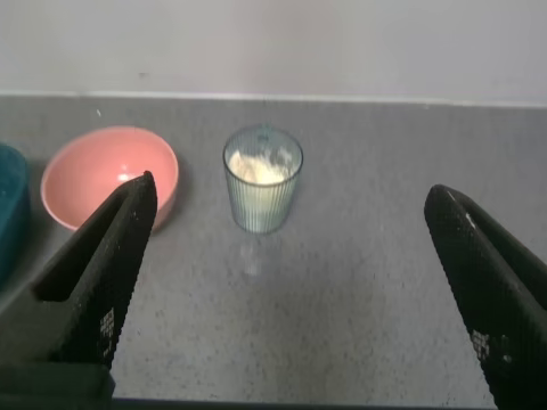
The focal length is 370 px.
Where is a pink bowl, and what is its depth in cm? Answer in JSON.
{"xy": [108, 157], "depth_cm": 45.7}
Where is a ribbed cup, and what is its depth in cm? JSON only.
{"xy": [260, 201], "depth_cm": 38.8}
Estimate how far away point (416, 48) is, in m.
0.519
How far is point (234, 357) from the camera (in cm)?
37.3
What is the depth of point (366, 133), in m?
0.555
